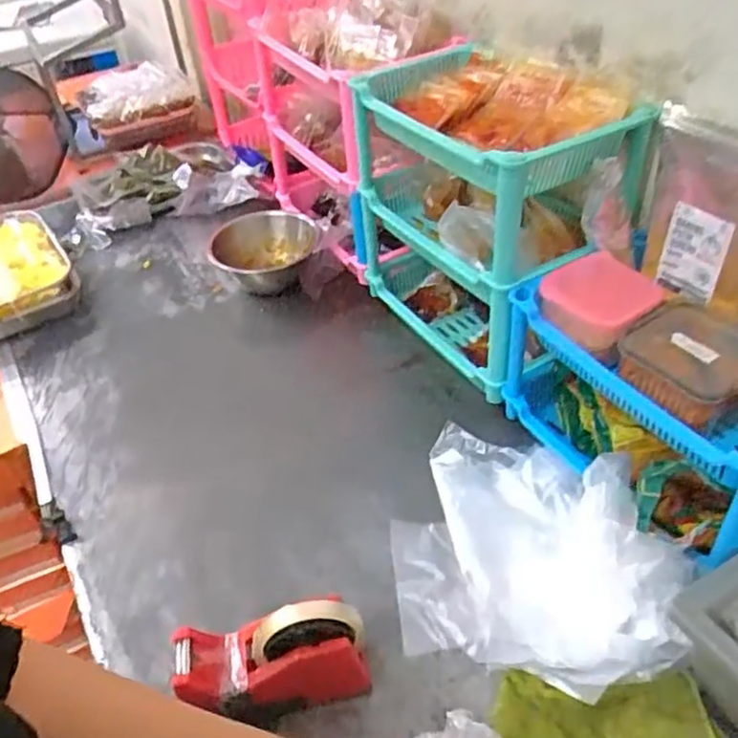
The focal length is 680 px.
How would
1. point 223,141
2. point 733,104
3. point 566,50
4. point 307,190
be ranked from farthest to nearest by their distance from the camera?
point 223,141 → point 307,190 → point 566,50 → point 733,104

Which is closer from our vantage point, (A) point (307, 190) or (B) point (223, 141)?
(A) point (307, 190)

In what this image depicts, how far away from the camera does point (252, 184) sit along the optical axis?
1353mm

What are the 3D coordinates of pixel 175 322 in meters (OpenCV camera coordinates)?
(-0.311, -0.075, 1.097)

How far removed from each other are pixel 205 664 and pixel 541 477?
1.305ft

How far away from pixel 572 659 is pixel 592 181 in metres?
0.450

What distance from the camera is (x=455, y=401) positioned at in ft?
2.804

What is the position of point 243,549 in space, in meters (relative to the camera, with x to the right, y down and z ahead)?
(-0.137, 0.196, 0.743)

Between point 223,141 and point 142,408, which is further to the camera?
point 223,141

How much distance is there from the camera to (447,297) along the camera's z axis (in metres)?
1.013

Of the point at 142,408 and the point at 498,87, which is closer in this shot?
the point at 498,87

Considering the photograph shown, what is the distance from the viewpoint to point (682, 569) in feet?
1.984

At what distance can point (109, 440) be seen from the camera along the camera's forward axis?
899 millimetres

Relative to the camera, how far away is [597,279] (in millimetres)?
685

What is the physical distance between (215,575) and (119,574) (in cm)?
10.0

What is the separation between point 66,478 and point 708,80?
0.808m

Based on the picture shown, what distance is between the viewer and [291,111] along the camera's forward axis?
118.1 cm

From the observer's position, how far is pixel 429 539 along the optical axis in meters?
0.735

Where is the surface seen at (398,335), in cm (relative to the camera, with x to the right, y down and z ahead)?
(4.2, -4.9, 98.1)

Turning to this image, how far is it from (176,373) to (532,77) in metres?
0.625

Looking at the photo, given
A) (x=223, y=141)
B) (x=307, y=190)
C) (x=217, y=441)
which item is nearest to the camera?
(x=217, y=441)

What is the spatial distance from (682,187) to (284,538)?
1.764ft

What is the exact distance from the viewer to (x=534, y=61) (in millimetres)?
796
